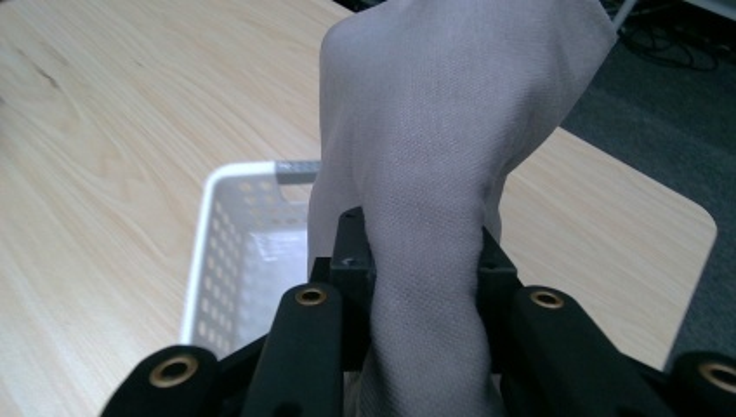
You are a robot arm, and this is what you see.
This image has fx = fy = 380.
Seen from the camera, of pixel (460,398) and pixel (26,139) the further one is pixel (26,139).
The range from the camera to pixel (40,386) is 25 centimeters.
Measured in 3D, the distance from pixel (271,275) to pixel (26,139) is 29 centimeters.
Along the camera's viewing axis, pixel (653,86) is 151 centimeters out.
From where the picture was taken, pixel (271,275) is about 30 centimeters away.
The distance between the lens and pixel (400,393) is 7 centimeters.
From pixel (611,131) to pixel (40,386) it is 162 centimeters.
